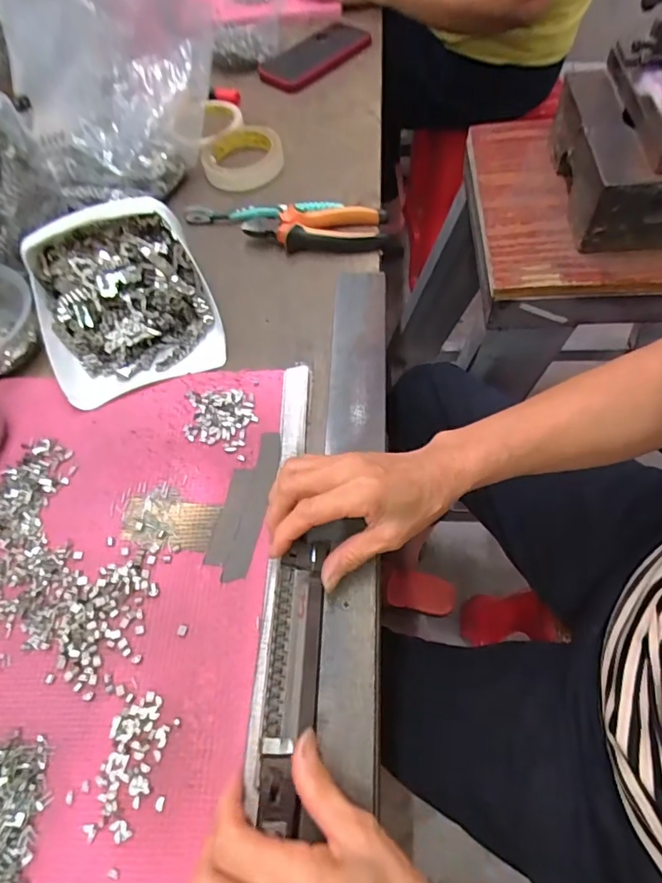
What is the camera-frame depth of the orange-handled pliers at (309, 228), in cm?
53.9
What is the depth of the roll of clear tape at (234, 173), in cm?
62.9
